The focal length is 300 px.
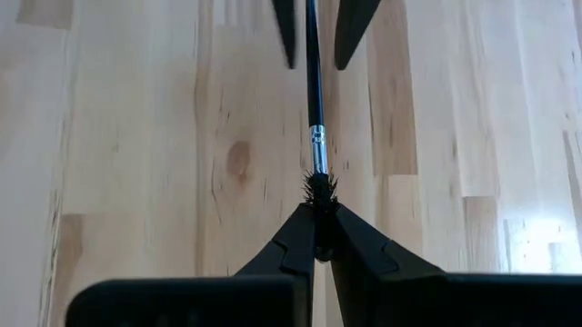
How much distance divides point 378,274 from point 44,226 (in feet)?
0.71

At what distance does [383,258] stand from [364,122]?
0.648ft

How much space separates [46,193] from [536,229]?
405mm

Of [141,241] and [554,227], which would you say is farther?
[554,227]

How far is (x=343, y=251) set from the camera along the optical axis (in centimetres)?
8.1

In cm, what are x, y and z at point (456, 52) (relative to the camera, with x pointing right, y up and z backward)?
(15.6, 10.9, -28.7)

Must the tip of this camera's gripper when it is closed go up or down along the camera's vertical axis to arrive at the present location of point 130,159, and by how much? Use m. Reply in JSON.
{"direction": "up", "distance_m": 0.021}

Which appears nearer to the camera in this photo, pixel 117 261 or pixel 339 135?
pixel 117 261

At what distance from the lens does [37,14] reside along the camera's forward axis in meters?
0.20

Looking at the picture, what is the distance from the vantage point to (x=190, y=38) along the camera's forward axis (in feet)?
0.73

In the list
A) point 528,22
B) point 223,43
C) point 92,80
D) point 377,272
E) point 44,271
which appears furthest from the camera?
point 528,22

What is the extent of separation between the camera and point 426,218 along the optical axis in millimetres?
253

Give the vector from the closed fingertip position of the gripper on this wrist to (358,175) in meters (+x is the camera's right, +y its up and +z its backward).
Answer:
(0.040, 0.008, -0.133)

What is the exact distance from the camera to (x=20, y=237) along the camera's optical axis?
180 millimetres

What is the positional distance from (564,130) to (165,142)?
39.0 centimetres

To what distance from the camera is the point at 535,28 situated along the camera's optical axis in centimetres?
32.0

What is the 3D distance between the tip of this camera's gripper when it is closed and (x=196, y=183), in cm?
13.1

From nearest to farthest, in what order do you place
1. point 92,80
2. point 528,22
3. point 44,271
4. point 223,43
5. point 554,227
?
point 44,271, point 92,80, point 223,43, point 554,227, point 528,22

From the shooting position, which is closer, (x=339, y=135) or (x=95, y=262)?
(x=95, y=262)

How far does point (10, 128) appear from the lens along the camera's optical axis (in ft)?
0.61

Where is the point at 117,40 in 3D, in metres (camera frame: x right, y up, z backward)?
(-0.130, 0.089, -0.211)

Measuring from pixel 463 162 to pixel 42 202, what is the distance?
32.8 cm

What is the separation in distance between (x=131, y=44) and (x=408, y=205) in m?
0.25

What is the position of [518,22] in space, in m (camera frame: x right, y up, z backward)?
(0.240, 0.153, -0.315)

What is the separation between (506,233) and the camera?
272mm

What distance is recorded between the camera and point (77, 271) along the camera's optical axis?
0.18 m

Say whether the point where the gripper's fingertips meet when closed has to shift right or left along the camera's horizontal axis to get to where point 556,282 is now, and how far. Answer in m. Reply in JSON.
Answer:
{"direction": "right", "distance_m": 0.021}
